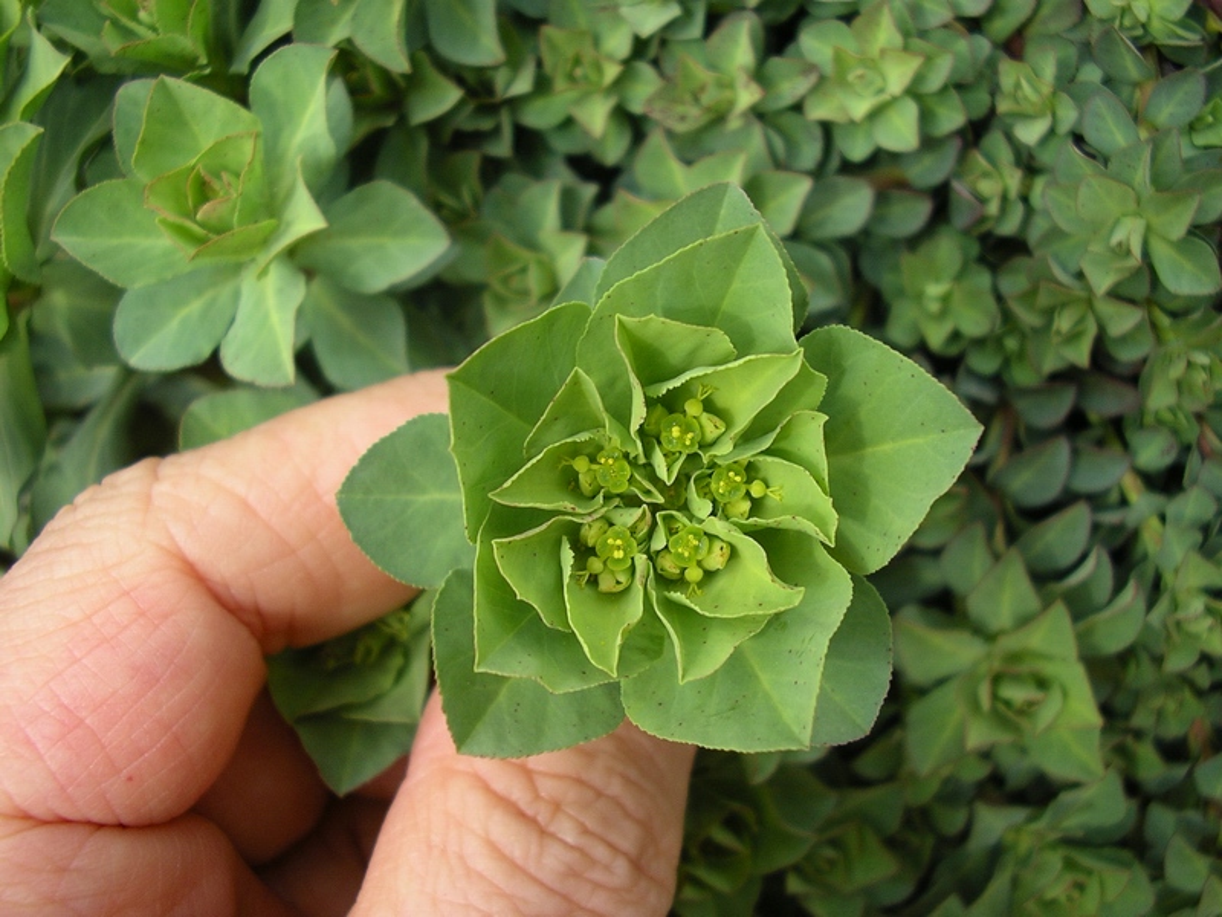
[request] Before I pick it up, is the plant rosette near (665, 502) wider than 1 inch?
[reply] yes
[request] Quick check: width of the leaf near (885, 443), in inches?
[reply] That'd be about 0.6 inches.
[request] Estimate the distance that separates the leaf near (885, 443) and the plant rosette near (665, 502). (Unit: inches)
[reply] About 0.7 inches apart.
